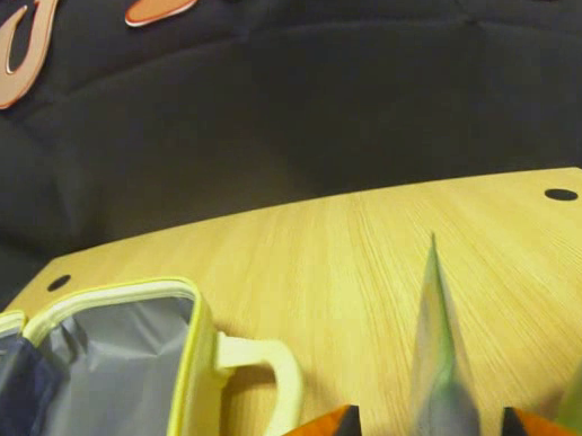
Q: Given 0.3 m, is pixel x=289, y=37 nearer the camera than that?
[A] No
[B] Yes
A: [A] No
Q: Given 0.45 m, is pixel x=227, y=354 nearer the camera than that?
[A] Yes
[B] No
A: [A] Yes
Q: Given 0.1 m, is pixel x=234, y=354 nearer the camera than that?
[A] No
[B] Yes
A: [A] No
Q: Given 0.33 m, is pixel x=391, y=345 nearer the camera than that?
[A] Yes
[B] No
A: [A] Yes
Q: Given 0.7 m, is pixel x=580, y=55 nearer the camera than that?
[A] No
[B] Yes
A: [B] Yes
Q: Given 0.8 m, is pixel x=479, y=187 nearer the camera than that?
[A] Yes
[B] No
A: [A] Yes
